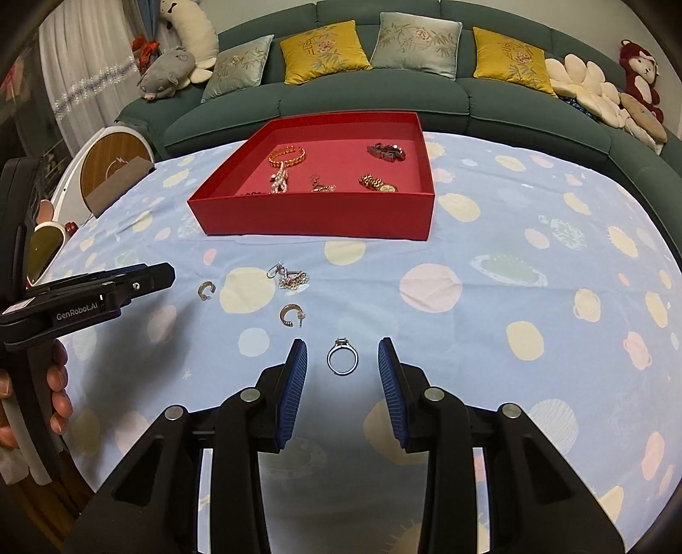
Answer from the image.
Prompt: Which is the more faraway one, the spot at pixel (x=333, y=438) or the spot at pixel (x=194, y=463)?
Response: spot at pixel (x=333, y=438)

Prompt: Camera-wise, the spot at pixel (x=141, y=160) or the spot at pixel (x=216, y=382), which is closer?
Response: spot at pixel (x=216, y=382)

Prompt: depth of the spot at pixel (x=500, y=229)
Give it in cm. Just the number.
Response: 22.1

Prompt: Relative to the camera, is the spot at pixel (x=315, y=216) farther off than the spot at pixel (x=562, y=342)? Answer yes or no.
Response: yes

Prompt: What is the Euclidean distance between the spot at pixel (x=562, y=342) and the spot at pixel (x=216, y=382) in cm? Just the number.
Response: 25.7

